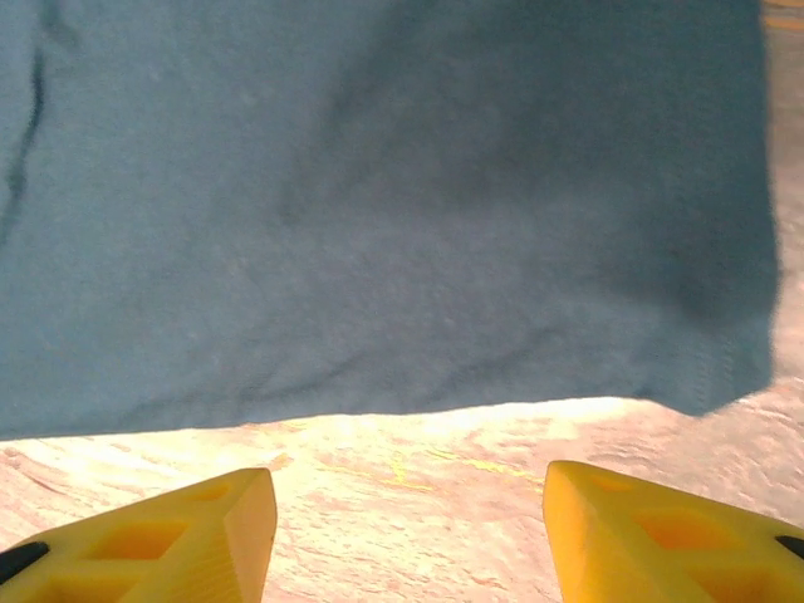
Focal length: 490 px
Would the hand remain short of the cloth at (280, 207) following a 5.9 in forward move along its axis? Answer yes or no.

no

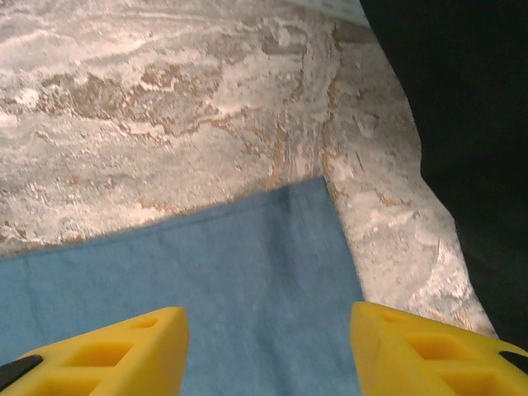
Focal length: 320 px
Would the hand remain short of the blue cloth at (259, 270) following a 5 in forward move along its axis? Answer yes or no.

no

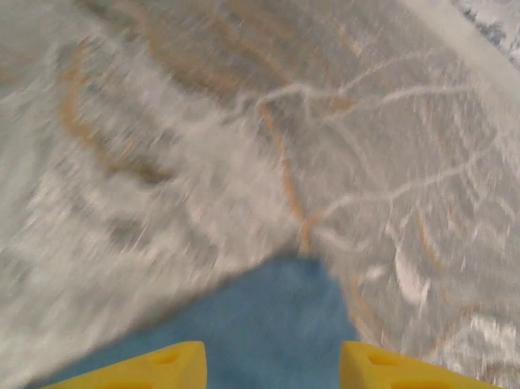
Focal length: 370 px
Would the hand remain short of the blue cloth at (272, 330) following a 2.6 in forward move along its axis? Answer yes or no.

no

